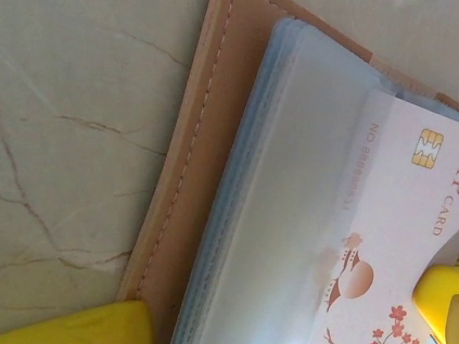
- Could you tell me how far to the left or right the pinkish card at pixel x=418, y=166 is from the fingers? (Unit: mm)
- My estimate is 38 millimeters to the right.
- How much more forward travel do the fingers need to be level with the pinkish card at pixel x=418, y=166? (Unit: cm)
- Still 4.9 centimeters.
